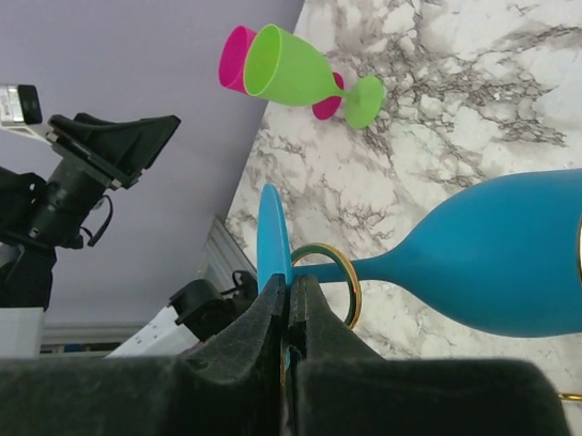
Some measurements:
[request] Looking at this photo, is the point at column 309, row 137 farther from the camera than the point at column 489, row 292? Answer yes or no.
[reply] yes
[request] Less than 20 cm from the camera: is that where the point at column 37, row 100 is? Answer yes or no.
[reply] no
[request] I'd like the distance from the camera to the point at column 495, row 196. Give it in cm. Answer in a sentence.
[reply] Seen from the camera, the point at column 495, row 196 lies at a depth of 17.9 cm.
